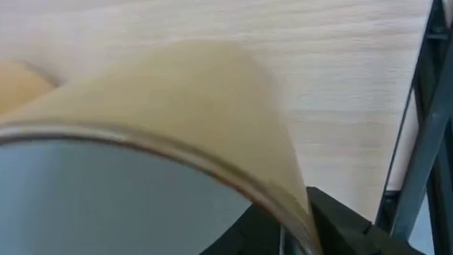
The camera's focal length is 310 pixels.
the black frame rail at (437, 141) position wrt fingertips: Right 7.3 cm, up 0.6 cm and forward 4.0 cm.
